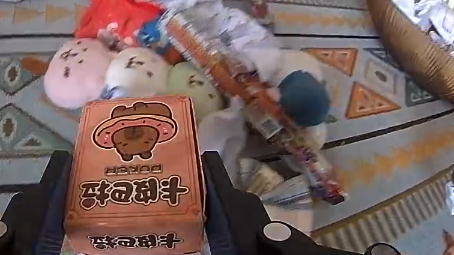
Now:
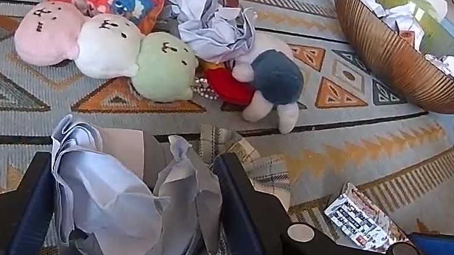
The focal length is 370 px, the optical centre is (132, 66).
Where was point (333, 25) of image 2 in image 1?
[365, 19]
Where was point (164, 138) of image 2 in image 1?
hidden
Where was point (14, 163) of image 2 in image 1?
hidden
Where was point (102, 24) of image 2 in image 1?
[128, 63]
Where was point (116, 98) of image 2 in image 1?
hidden
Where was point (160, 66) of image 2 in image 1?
hidden
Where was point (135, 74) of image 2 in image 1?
hidden
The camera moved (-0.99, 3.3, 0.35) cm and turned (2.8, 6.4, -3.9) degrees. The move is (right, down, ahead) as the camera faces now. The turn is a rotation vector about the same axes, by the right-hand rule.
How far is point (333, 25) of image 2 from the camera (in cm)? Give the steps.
Match in image 1: (365, 19)
Lens distortion: too large to triangulate
Depth ≈ 44.4 cm
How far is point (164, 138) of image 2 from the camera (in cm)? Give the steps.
Match in image 1: hidden, so can't triangulate
Depth ≈ 20.4 cm
